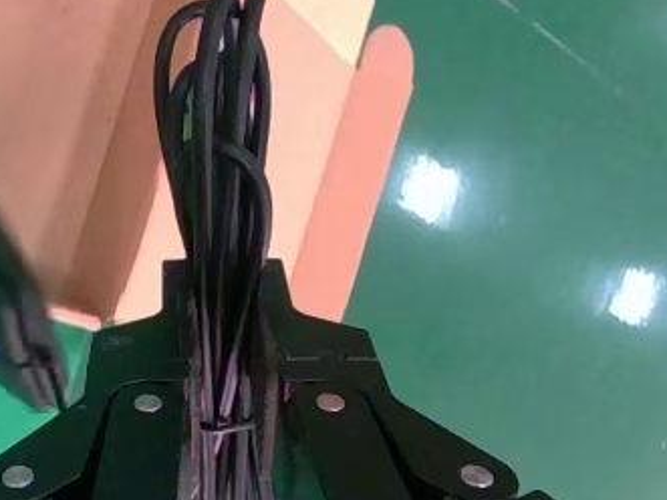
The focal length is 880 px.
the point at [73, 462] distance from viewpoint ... 100 mm
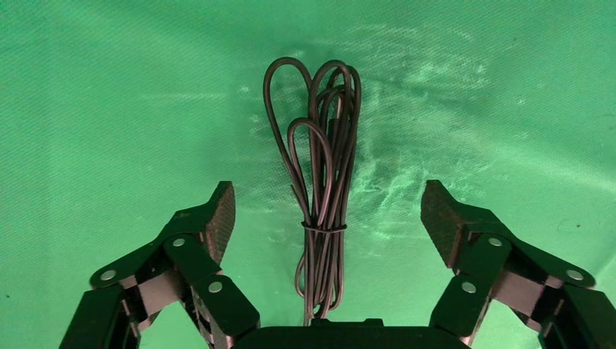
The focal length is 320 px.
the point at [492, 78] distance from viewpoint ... 144 mm
